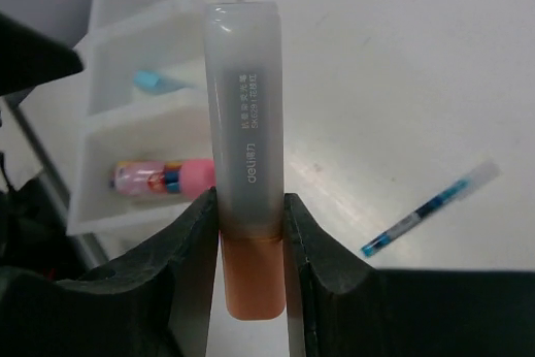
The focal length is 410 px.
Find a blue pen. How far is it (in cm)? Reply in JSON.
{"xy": [488, 170], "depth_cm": 35.9}
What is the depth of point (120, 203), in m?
0.464
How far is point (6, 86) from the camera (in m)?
0.236
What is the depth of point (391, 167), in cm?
39.1
